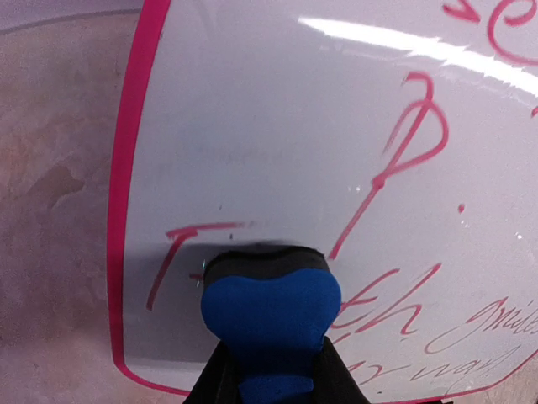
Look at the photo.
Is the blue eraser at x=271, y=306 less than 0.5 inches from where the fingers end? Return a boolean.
false
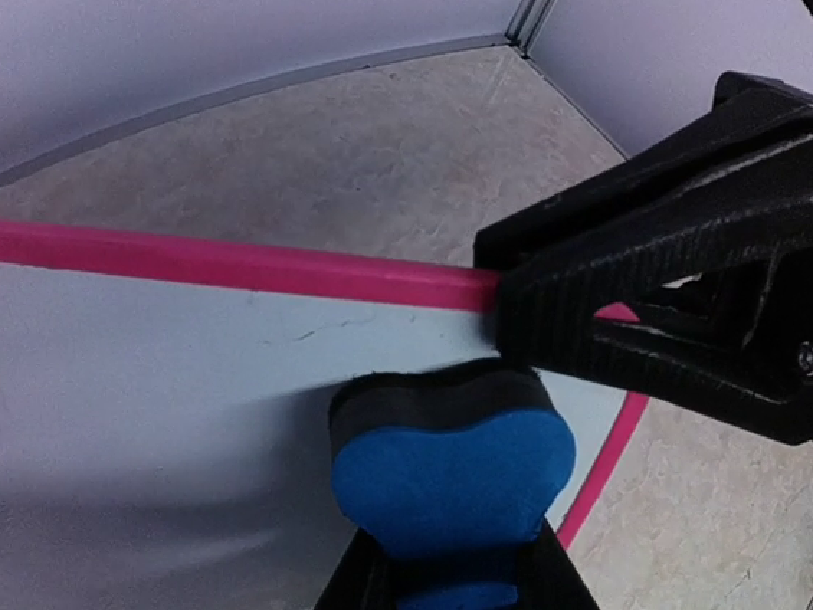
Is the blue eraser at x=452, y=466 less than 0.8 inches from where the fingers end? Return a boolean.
false
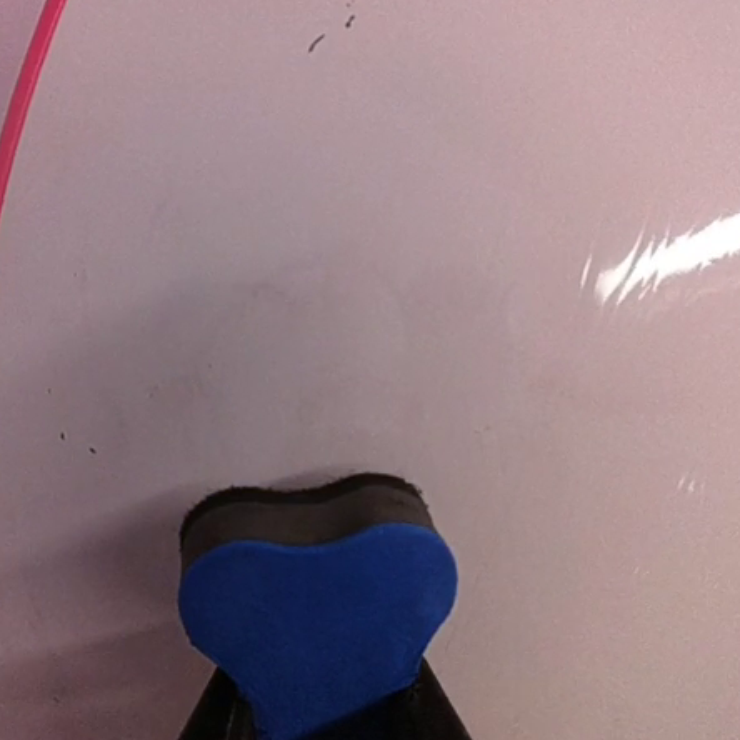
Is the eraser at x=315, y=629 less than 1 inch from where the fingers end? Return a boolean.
true
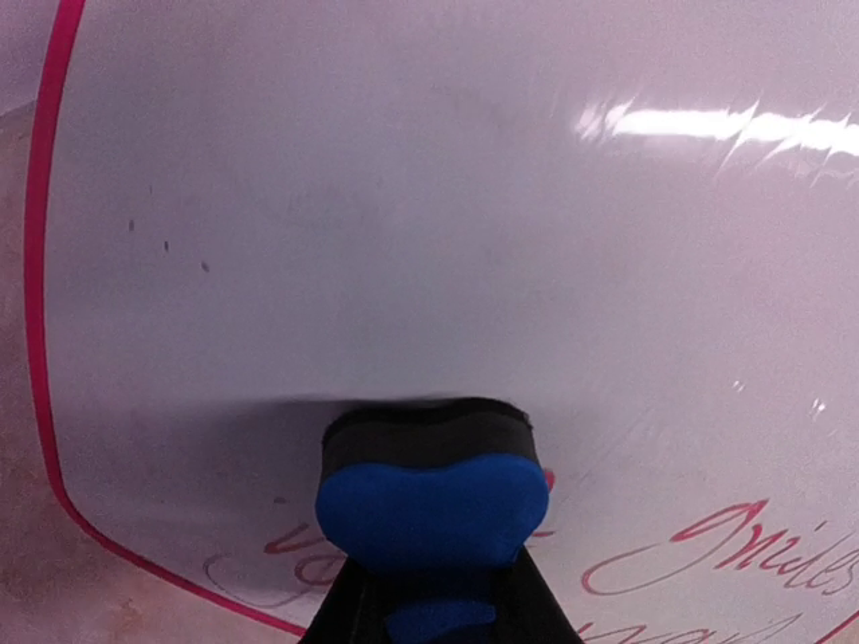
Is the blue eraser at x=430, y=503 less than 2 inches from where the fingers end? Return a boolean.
true
